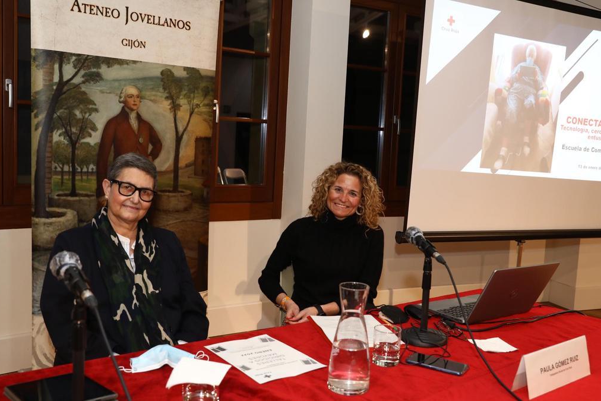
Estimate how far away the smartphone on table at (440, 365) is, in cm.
147.5
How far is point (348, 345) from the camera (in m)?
1.282
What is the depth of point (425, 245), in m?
1.615
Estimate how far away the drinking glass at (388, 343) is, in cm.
146.3
